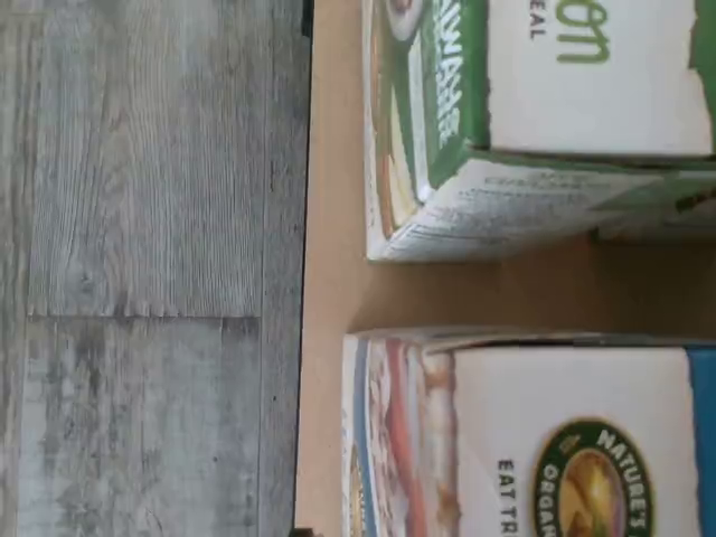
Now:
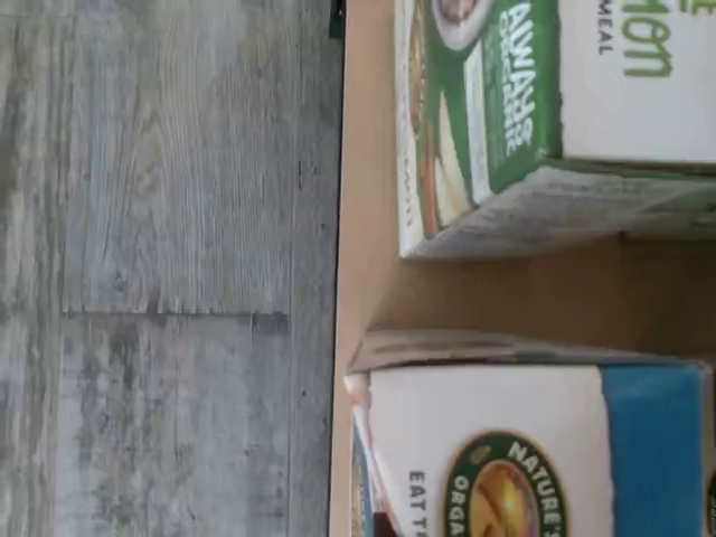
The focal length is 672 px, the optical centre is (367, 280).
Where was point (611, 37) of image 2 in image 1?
[543, 20]
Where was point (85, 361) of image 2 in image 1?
[50, 366]
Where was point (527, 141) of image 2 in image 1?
[455, 132]
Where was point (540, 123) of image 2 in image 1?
[467, 112]
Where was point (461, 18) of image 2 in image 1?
[406, 6]
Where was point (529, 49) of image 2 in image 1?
[457, 34]
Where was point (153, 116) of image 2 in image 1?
[122, 115]
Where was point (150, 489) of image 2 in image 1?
[116, 496]
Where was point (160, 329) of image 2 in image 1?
[127, 333]
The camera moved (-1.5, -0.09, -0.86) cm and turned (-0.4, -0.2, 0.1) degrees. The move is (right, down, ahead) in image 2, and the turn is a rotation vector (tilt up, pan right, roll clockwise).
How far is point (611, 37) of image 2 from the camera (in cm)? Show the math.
Match in image 1: (543, 20)
Lens distortion: small
Corrected for the turn = (543, 20) rotated by (0.4, 0.2, -0.1) degrees = (546, 14)
Parallax in x = 546 - 611 = -65 px
Pixels from centre = 546 - 367 = 179 px
Depth = (focal length × move right - pixels from centre × move ahead) / parallax = (672 × (-1.5) - 179 × (-0.86)) / (-65) = (-1008 - (-153.94)) / (-65) = -854.06 / (-65) = 13.1 cm
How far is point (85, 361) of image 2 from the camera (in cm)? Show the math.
Match in image 1: (50, 366)
Lens distortion: small
Corrected for the turn = (50, 366) rotated by (0.4, 0.2, -0.1) degrees = (53, 362)
Parallax in x = 53 - 85 = -32 px
Pixels from centre = 53 - 367 = -314 px
Depth = (focal length × move right - pixels from centre × move ahead) / parallax = (672 × (-1.5) - (-314) × (-0.86)) / (-32) = (-1008 - 270.04) / (-32) = -1278.04 / (-32) = 39.9 cm
